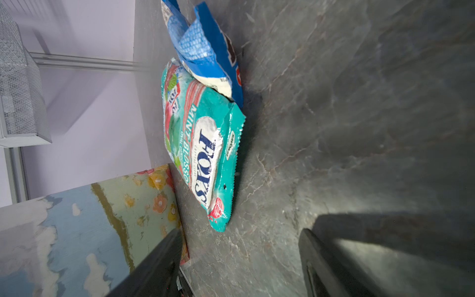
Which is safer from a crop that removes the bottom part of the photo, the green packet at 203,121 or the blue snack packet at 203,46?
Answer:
the blue snack packet
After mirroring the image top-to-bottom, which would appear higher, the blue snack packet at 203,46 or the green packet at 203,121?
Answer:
the green packet
